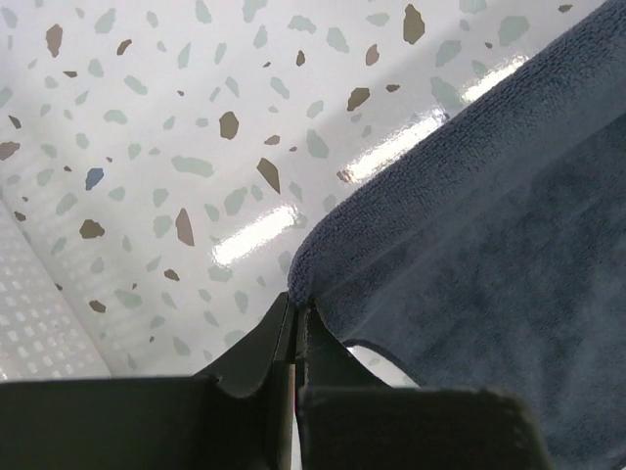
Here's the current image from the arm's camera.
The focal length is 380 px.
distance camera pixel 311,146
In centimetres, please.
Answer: about 26.2 centimetres
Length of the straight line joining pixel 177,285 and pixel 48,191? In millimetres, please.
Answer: about 122 millimetres
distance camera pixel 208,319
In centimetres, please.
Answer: about 28.0 centimetres
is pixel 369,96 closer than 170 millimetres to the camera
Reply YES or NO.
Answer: NO
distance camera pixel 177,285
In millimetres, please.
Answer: about 280 millimetres
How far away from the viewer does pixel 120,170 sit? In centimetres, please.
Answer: about 27.8 centimetres
